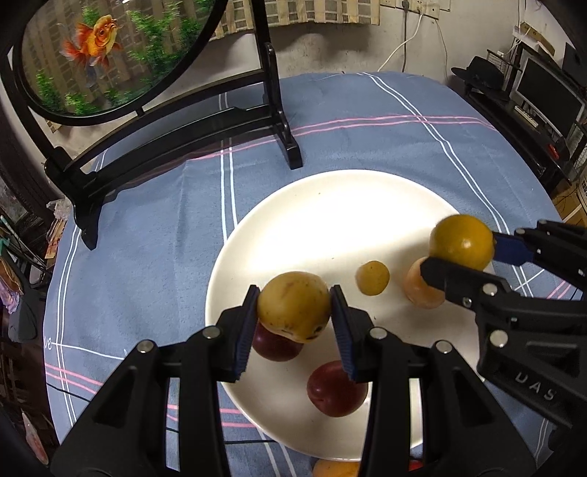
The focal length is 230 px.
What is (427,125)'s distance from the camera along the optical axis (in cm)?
27.5

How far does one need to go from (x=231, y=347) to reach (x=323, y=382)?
0.08m

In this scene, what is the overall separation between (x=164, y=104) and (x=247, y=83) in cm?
10.6

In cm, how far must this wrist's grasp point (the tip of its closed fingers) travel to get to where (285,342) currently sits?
3.8

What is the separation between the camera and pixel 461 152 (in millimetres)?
245

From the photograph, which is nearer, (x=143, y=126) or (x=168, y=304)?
(x=168, y=304)

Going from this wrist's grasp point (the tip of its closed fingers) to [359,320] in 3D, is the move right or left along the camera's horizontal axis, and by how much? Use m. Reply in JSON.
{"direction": "right", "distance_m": 0.028}

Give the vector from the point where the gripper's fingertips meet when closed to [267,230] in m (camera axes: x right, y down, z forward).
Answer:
(-0.023, -0.037, 0.071)

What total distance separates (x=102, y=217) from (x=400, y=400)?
0.41 metres

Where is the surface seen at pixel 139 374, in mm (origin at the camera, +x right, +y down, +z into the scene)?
(-49, 45, 49)

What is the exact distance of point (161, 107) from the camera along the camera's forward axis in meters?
0.21

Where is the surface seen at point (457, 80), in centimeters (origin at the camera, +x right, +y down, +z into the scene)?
(87.0, -80.7, 73.8)

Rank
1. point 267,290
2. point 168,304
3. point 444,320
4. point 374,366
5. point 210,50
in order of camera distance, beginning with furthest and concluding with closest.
point 210,50 > point 168,304 > point 444,320 > point 267,290 > point 374,366

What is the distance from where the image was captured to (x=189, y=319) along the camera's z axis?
18.4cm

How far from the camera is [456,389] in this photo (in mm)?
46

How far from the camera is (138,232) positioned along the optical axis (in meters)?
0.24

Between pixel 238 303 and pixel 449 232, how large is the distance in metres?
0.16

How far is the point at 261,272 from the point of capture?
0.627ft

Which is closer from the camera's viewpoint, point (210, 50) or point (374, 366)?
point (374, 366)

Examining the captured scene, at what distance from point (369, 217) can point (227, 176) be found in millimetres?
181

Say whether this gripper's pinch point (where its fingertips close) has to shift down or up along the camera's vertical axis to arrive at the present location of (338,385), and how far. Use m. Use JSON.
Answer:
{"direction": "down", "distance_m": 0.060}

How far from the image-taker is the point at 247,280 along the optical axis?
0.19 m

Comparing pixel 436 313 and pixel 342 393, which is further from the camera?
pixel 436 313

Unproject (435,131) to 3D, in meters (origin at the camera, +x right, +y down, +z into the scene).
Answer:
(0.217, -0.155, 0.268)

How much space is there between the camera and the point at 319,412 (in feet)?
0.43

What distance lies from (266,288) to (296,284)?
0.049ft

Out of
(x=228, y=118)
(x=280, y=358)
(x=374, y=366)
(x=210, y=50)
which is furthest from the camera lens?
(x=210, y=50)
